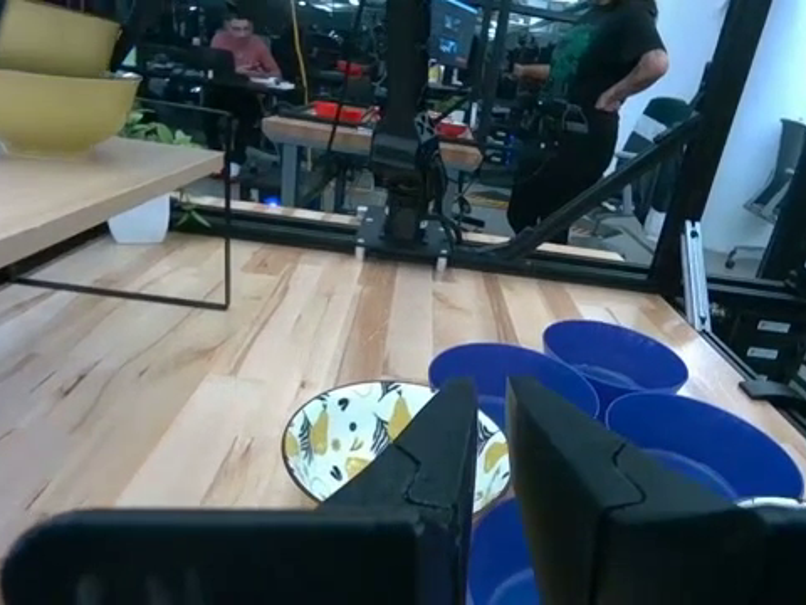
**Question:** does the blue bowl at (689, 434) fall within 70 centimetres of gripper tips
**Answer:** yes

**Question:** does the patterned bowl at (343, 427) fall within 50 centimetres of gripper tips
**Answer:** yes

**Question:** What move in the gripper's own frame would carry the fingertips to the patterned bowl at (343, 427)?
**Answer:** left: 7.2 centimetres, down: 12.1 centimetres and forward: 18.3 centimetres

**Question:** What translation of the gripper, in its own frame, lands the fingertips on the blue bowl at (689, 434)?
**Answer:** right: 17.3 centimetres, down: 17.4 centimetres and forward: 25.6 centimetres

